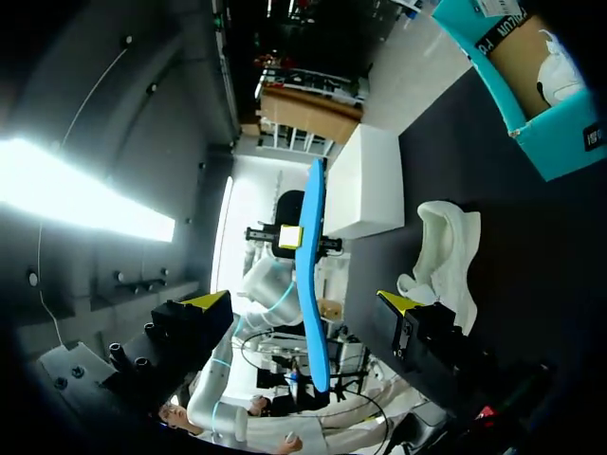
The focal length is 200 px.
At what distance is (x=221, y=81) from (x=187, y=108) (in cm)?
87.6

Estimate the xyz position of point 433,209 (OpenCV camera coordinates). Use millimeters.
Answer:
(206, -23, 275)

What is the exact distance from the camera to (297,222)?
0.323 m

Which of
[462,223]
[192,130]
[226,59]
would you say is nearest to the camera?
[462,223]

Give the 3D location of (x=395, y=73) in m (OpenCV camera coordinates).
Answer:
(1.139, -1.886, 1.808)

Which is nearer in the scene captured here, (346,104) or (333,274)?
(346,104)

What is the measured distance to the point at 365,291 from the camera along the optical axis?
26.81 inches

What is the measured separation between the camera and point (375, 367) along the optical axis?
1.533m

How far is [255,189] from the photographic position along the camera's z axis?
496.7 cm

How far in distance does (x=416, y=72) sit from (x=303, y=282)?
7.650ft

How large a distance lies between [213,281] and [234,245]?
1.074 m

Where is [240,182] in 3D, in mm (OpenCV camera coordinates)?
(-1673, -1065, 4944)

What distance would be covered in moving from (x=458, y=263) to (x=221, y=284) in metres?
5.249

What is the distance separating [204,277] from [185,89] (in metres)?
4.389

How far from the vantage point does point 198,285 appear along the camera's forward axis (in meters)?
4.529

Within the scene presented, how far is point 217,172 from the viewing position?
191.39 inches

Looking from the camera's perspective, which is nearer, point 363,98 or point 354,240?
point 354,240

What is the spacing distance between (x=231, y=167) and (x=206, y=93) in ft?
7.248

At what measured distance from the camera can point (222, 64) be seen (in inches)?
102.27

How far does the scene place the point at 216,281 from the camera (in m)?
4.591

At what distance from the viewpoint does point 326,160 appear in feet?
16.636

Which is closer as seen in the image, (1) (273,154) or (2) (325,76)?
(2) (325,76)

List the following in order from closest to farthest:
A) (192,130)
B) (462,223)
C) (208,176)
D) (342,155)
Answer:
(462,223) < (342,155) < (192,130) < (208,176)
